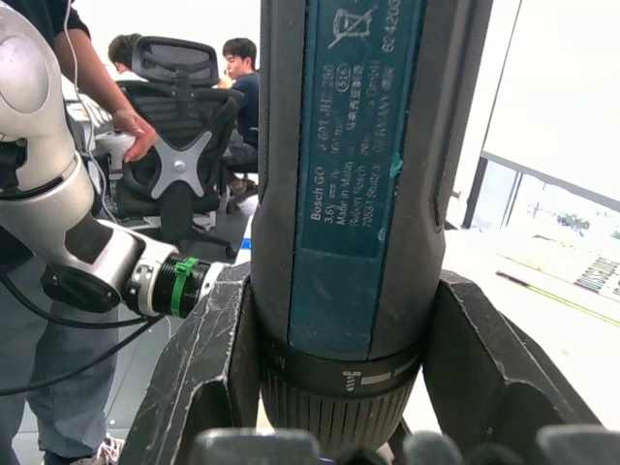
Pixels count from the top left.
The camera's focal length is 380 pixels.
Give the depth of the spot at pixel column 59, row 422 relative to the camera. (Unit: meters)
The depth is 0.797 m.

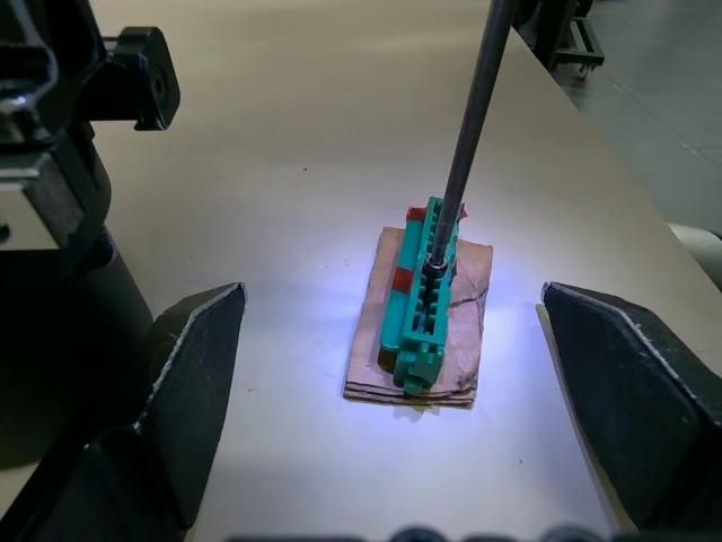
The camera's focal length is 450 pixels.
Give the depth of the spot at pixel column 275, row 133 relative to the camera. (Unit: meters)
The depth is 0.160 m.

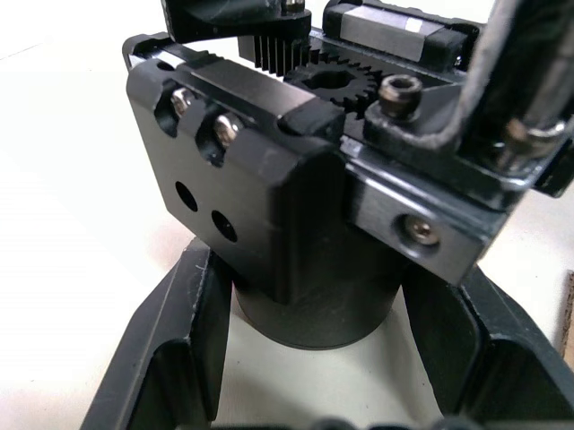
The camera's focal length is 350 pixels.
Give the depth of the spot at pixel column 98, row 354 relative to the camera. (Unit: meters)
The depth is 0.088 m.

